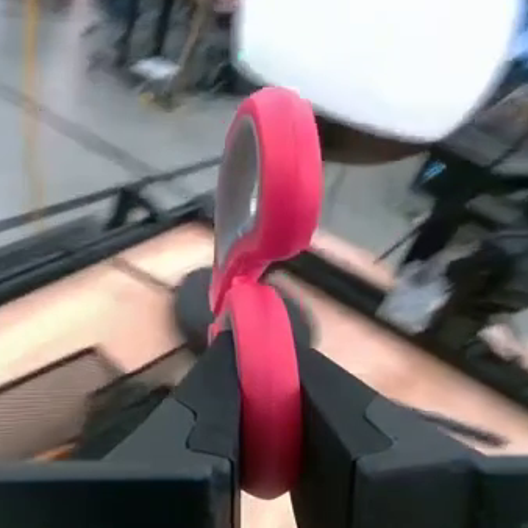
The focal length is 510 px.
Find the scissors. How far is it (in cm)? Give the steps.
Position in the image: (258, 311)
Opposite edges: (245, 489), (277, 87)
Apparent size = √((277 - 245)² + (489 - 87)²) = 403 px
Physical size ≈ 6.6 cm
Depth = focal length × physical size / apparent size = 510 × 6.6 / 403 = 8.4 cm
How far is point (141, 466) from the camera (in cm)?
3.5
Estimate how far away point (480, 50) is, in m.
0.33
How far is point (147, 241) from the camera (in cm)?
63.0
